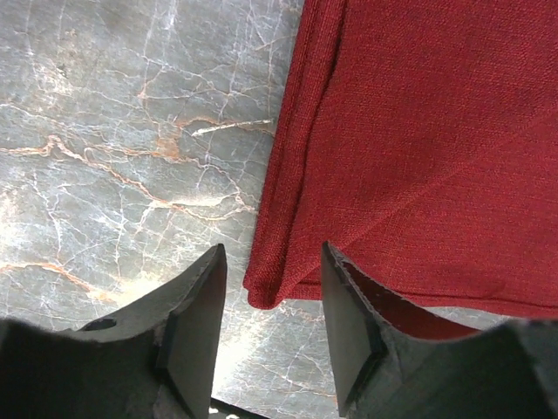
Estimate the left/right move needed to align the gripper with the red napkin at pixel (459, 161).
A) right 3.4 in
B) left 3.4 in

A) right 3.4 in

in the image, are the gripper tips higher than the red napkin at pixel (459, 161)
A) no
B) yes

A) no

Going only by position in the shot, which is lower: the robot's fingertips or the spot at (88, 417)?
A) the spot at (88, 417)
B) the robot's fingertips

A) the spot at (88, 417)

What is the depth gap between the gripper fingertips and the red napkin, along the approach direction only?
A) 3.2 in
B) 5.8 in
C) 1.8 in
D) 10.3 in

C) 1.8 in

